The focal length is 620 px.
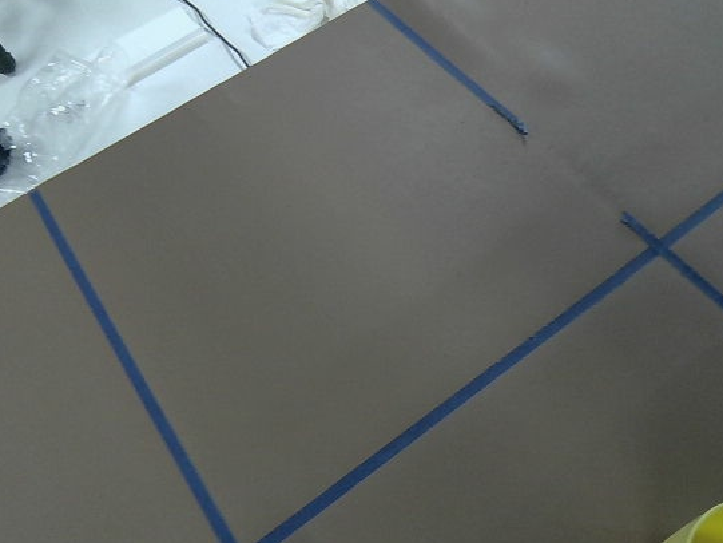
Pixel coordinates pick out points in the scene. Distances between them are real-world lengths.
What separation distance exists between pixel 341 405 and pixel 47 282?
0.284 meters

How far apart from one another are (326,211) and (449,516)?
0.269 m

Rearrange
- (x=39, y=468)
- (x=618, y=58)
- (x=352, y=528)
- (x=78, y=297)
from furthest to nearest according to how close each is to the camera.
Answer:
(x=618, y=58) → (x=78, y=297) → (x=39, y=468) → (x=352, y=528)

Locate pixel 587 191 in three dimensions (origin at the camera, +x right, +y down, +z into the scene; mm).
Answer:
(192, -68, 538)

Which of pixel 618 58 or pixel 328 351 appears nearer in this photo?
pixel 328 351

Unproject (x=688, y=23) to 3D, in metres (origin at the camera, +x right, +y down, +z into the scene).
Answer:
(0.316, -0.240, 0.617)

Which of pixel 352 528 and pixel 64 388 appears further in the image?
pixel 64 388

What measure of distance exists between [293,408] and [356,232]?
161mm

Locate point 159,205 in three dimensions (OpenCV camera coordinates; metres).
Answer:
(-0.185, -0.061, 0.564)

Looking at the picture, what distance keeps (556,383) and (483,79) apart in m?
0.303

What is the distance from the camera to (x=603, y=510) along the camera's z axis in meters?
0.421

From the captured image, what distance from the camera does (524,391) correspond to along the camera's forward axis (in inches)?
18.19

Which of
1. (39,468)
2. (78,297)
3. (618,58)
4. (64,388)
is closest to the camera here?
(39,468)

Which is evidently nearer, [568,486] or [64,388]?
[568,486]

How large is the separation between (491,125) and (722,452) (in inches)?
12.75

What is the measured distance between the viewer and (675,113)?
569 millimetres

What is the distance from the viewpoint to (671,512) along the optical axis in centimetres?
41.7

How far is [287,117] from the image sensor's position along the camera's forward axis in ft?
1.973

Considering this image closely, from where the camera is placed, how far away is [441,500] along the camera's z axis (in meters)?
0.430

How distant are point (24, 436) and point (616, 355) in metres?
0.457

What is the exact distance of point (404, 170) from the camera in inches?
22.15

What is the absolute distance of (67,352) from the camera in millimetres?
502

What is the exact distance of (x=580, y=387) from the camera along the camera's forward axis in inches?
18.12
